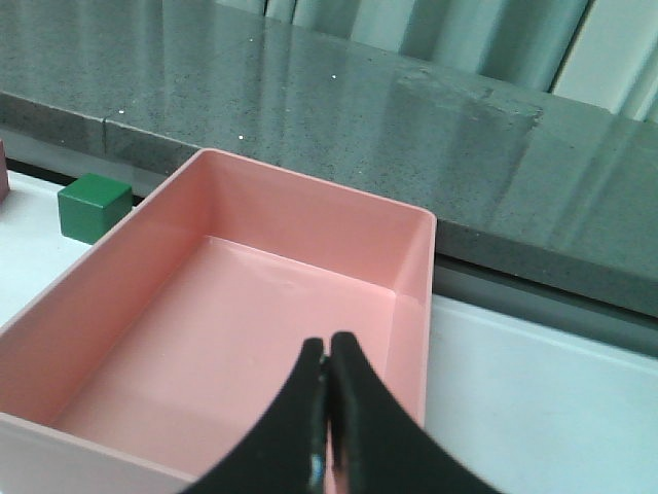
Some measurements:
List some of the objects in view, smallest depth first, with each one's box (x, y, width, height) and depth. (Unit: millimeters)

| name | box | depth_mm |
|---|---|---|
| pink plastic bin | [0, 150, 436, 329] | 418 |
| green block | [58, 174, 75, 70] | 478 |

